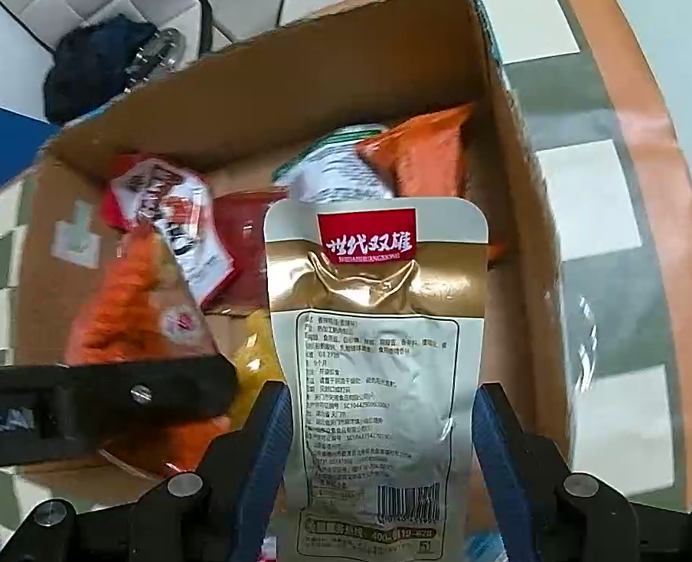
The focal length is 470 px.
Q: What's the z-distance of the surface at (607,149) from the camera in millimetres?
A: approx. 256 mm
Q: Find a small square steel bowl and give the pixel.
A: I can't tell, because I don't see any small square steel bowl.
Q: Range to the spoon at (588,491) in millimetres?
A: This image doesn't seem to have a spoon in it.
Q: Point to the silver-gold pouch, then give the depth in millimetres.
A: (377,366), 124 mm
